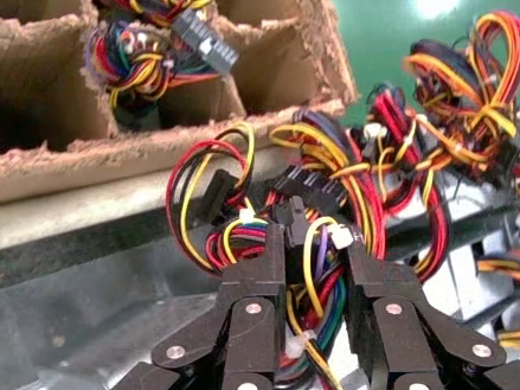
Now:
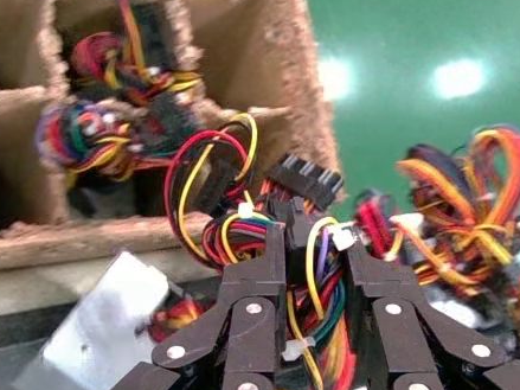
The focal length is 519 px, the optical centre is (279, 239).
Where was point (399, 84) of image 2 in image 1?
[380, 6]
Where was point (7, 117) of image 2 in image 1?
[49, 46]
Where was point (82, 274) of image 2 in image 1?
[135, 187]
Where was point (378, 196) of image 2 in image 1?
[391, 88]
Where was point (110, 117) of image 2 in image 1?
[143, 36]
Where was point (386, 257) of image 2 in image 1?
[405, 142]
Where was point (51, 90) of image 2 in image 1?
[84, 17]
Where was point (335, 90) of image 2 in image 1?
hidden
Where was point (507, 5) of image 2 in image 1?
out of view
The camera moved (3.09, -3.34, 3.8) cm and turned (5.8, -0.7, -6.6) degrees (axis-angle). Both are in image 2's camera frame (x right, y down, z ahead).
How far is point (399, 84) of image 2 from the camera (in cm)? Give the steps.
Same point in image 1: (380, 6)
Lens distortion: small
Without the rotation = (380, 6) rotated by (-5.8, 0.7, 6.6) degrees = (405, 79)
Disparity in x = 405 - 399 = 6 px, too small to triangulate
Depth by eye: about 186.3 cm
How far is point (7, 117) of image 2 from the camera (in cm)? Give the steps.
Same point in image 1: (49, 46)
Lens distortion: small
Without the rotation = (49, 46) rotated by (-5.8, 0.7, 6.6) degrees = (84, 81)
Disparity in x = 84 - 7 = 77 px
Pixels from centre = 84 - 279 = -195 px
Depth = (focal length * move right - pixels from centre * move ahead) / disparity = (519 * 3.09 - (-195) * 3.8) / 77 = (1603.71 - (-741)) / 77 = 2344.71 / 77 = 30.5 cm
